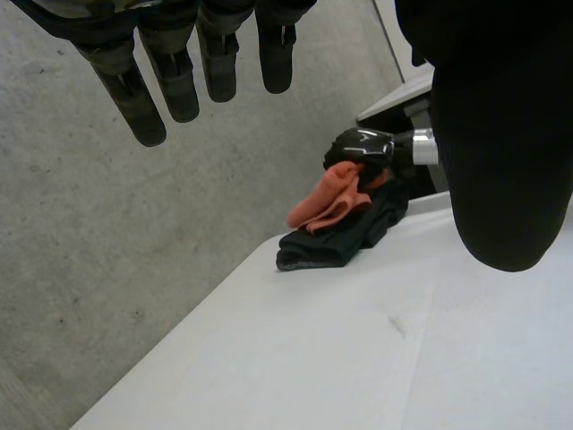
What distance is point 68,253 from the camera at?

Approximately 625 mm.

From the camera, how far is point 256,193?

Approximately 1061 mm.

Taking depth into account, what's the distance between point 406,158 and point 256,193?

Approximately 528 mm.

